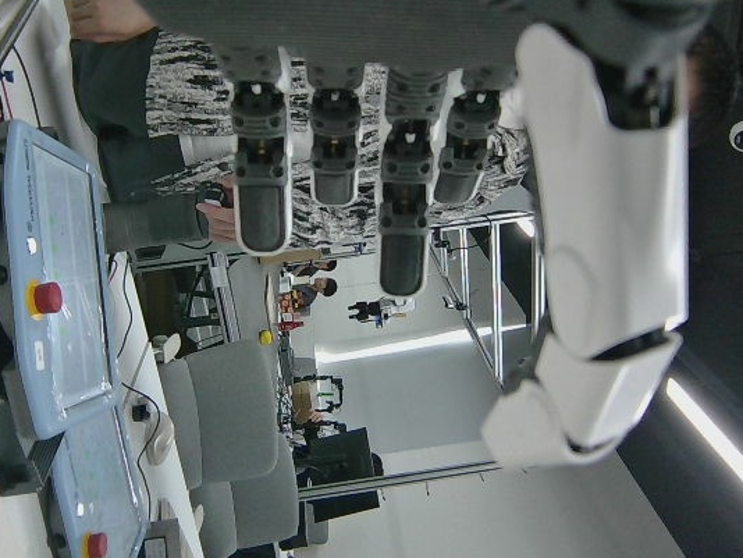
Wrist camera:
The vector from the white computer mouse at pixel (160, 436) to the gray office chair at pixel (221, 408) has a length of 941 mm.
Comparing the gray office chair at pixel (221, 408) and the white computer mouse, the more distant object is the gray office chair.
